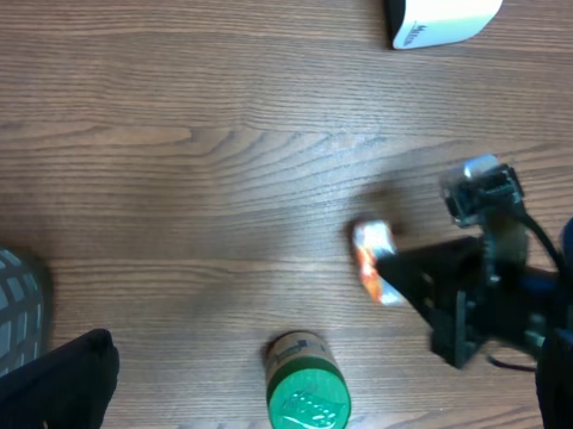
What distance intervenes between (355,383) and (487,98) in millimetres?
319

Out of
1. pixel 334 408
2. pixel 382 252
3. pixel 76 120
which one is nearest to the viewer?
pixel 334 408

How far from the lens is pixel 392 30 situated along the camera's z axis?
0.363m

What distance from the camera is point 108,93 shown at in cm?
35.7

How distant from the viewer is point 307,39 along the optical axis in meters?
0.367

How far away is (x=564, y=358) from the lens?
78 millimetres

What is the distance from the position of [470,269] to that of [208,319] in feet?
0.788

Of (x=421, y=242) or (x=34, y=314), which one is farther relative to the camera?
(x=421, y=242)

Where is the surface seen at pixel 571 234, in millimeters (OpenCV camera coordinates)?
(137, 10, 178)

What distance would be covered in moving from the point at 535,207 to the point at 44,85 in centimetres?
49.0

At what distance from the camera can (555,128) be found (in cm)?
38.9

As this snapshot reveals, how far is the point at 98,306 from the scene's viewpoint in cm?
36.6

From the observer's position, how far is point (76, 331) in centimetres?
36.6

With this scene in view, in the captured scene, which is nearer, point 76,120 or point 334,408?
point 334,408

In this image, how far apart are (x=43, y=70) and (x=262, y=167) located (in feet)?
0.689

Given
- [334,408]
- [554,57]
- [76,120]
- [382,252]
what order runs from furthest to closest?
1. [554,57]
2. [76,120]
3. [382,252]
4. [334,408]

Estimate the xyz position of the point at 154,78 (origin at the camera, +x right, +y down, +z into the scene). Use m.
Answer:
(-0.120, -0.125, 0.359)

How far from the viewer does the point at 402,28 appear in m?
0.333

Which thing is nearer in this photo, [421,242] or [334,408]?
[334,408]

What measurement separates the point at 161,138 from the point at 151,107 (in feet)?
0.097

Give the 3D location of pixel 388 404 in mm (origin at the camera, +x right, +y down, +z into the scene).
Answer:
(105, 196, 392)

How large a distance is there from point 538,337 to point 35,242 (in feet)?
1.324

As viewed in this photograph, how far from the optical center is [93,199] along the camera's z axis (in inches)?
14.20
